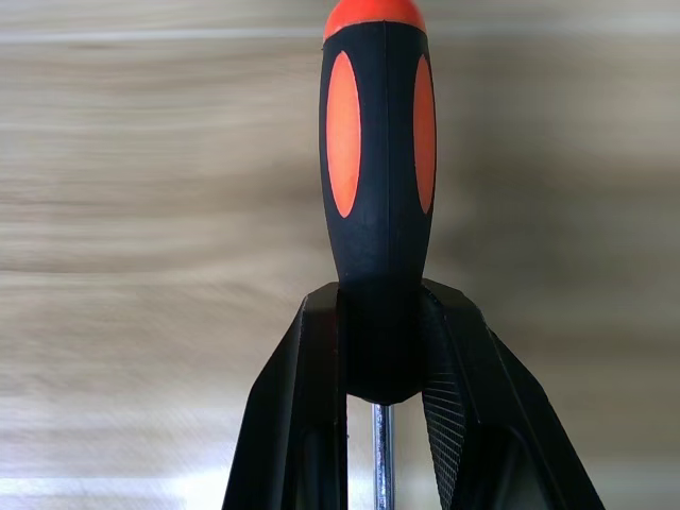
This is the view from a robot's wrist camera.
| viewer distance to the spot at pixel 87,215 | 5.5 in |
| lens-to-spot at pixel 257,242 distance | 5.3 in |
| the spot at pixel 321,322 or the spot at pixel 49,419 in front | the spot at pixel 321,322 |
